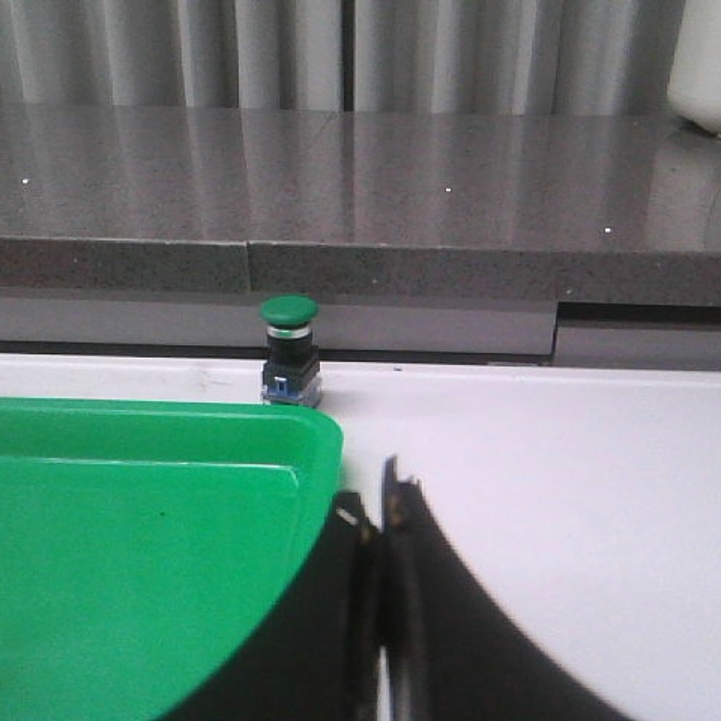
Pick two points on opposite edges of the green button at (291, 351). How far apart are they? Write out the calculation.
Physical span ≈ 3.4 cm
Edge pixels: (268, 351), (319, 351)
Apparent span = 319 - 268 = 51 px
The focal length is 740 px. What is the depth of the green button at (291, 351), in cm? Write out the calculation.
Depth = focal length · physical span / apparent span = 740 · 3.4 / 51 = 49.3 cm
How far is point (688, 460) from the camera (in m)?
0.450
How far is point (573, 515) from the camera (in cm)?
40.1
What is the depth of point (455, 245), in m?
0.515
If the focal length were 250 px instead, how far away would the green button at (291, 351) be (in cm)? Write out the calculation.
Depth = focal length · physical span / apparent span = 250 · 3.4 / 51 = 16.7 cm
